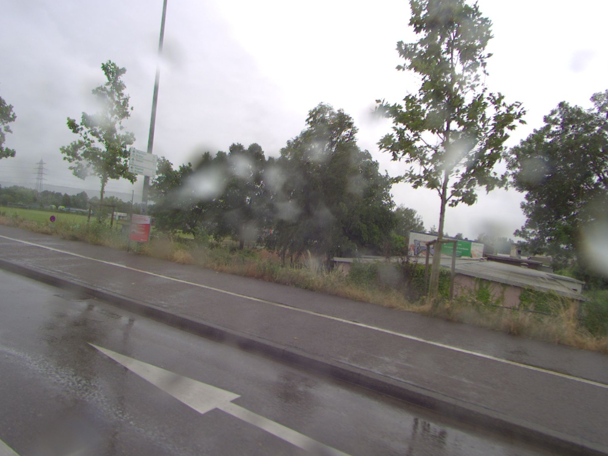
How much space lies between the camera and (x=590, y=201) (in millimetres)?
26132

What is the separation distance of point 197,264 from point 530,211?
29169 mm

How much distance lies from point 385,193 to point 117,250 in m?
48.0

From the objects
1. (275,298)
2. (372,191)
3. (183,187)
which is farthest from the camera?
(372,191)

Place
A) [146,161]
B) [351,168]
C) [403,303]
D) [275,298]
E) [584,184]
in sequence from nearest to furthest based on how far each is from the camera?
[275,298]
[403,303]
[146,161]
[584,184]
[351,168]

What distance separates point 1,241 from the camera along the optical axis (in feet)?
37.9

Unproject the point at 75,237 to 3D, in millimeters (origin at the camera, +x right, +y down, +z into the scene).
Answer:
(-8585, 339, 13843)

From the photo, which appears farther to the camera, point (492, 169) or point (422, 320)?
point (492, 169)

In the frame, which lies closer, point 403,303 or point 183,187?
point 403,303

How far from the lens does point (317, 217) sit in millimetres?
38992

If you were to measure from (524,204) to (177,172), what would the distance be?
40.9 meters

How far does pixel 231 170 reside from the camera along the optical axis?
44.4 m

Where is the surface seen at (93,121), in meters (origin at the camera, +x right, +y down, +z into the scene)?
(-8.40, -4.11, 14.81)

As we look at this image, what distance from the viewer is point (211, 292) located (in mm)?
7632

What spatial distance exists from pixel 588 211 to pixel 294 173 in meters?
23.2

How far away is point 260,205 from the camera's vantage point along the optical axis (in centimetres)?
4391

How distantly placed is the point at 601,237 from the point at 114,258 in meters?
31.9

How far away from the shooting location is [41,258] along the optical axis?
9498mm

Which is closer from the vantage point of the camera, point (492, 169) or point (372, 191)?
point (492, 169)

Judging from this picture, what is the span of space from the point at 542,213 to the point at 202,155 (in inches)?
1587

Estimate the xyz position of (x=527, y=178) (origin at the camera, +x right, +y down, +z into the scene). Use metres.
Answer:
(15.48, -3.27, 26.61)

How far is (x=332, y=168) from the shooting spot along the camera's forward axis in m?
40.2

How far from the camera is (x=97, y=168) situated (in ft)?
54.7
